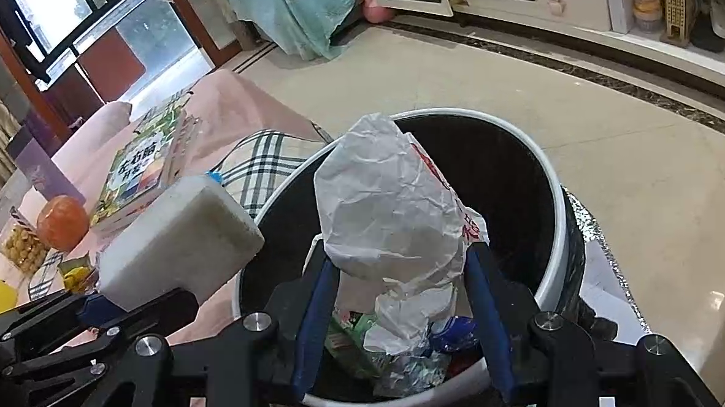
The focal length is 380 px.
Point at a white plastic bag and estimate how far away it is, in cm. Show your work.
Pixel: (395, 225)
Opposite edges: (322, 164), (450, 314)
Size in pixels = √((450 - 322)² + (314 - 164)²) = 197 px
Real size ≈ 6.4 cm
Distance = focal length · real size / size in pixels = 380 · 6.4 / 197 = 12.3 cm
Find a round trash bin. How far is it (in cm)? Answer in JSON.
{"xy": [491, 162], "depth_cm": 24.5}
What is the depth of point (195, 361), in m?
0.064
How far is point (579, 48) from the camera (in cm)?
105.9
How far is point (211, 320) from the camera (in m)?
0.229
